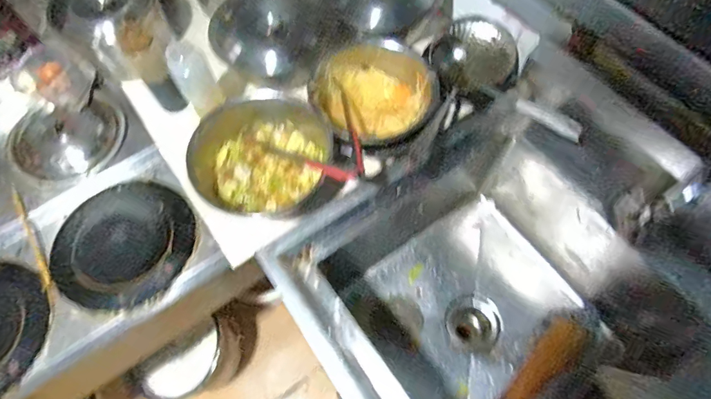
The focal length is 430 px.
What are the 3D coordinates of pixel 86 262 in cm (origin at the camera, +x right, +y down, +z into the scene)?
(-54.3, 12.8, 87.8)

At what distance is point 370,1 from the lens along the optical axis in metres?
0.939

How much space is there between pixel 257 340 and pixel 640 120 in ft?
4.059

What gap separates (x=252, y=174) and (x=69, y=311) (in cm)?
43.7

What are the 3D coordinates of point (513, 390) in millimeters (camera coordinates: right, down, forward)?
(313, 379, 860)

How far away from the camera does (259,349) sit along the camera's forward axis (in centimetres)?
144.9

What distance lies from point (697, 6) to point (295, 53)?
0.692 meters

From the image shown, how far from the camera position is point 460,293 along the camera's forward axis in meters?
0.969

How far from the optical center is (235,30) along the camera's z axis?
2.991 ft

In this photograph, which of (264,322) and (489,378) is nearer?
(489,378)

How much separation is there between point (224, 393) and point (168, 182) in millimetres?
825

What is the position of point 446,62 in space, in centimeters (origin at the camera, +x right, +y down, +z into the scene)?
(18.4, -27.6, 87.6)

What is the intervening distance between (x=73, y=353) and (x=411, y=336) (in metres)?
0.657

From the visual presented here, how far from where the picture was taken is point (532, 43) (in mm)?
842

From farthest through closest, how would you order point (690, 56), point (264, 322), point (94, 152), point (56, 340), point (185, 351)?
1. point (264, 322)
2. point (185, 351)
3. point (94, 152)
4. point (56, 340)
5. point (690, 56)

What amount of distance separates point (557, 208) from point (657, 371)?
0.341m

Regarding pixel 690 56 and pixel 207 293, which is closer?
pixel 690 56

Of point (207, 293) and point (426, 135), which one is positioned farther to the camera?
point (207, 293)

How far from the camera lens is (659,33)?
2.383ft

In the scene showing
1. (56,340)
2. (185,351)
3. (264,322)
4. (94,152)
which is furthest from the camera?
(264,322)

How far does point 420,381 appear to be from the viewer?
90.4cm

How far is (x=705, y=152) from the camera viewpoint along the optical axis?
709 millimetres

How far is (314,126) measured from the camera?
849 mm
